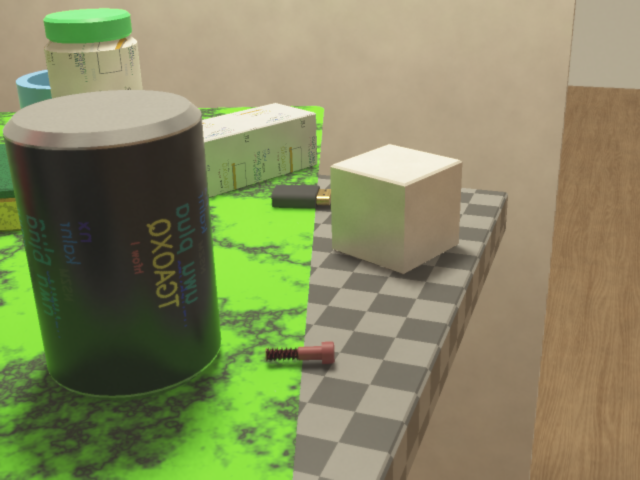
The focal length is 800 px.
Q: How much distance separates the camera from the plug @ [300, 196], in metres? Round it. Just the number.
A: 0.50
Q: Given the can @ [117, 239] and the bolt @ [304, 353], return the one farther from the camera.
A: bolt
Q: i need the depth for the cube @ [395, 206]
Use metres. Round it. Just the number.
A: 0.40
Q: Check: the surface at [127, 147] nearer than 0.4 m to camera? (Y/N)
A: Y
Q: How far away from the viewer does the surface at [54, 368] sit, in metres? Round it. Just the number.
A: 0.32
Q: What's the camera depth reading for the surface at [185, 179], in metres? Round it. Just the number.
A: 0.30
Q: how far is the plug @ [300, 196] from the bolt @ [304, 353] in real life
Use metres. Round it. Just the number.
A: 0.18
